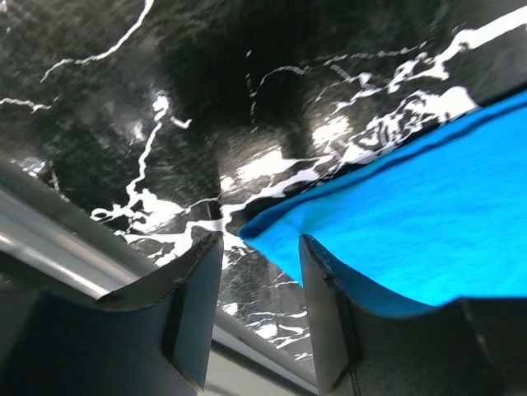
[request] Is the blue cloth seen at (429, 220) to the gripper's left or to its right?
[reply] right
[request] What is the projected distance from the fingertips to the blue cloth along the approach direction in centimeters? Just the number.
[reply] 1.1
